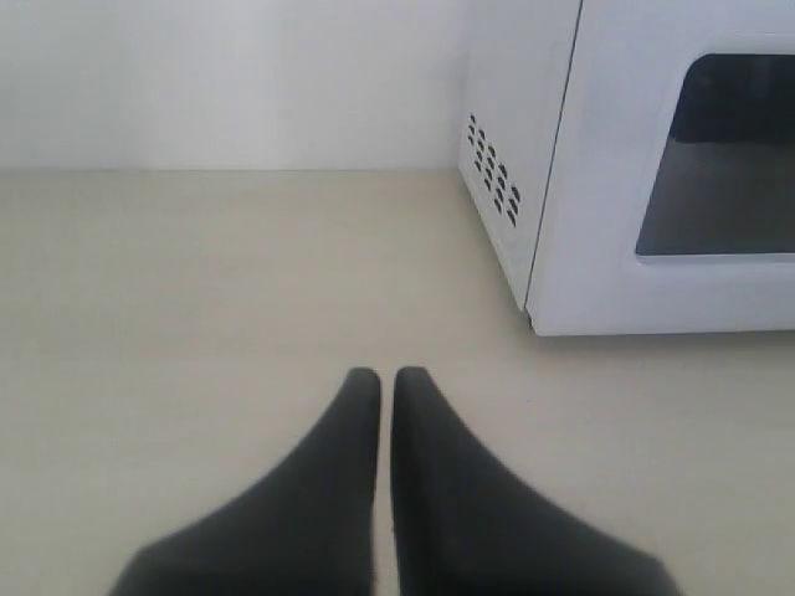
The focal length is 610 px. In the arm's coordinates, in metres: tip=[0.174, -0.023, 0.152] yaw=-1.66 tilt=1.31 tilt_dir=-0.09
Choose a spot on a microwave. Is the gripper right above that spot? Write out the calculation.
Microwave: at (627, 152)
Spot straight below the gripper: below the image
Offset right in the image ≈ 0.121 m
Offset up in the image ≈ 0.221 m
Image right, in the arm's axes = (cos(yaw), sin(yaw)) = (cos(-1.66), sin(-1.66)) = (-0.089, -0.996)
Image up, in the arm's axes = (-sin(yaw), cos(yaw)) = (0.996, -0.089)
Move = offset right × image right + offset up × image up = 0.121 × (-0.089, -0.996) + 0.221 × (0.996, -0.089) = (0.209, -0.140) m
Target = tip + move = (0.174, -0.023) + (0.209, -0.140) = (0.383, -0.163) m
Length of the move = √(0.209² + (-0.140)²) = 0.252 m
Lined up (within 0.02 m)? 0.252 ≥ 0.02, so no
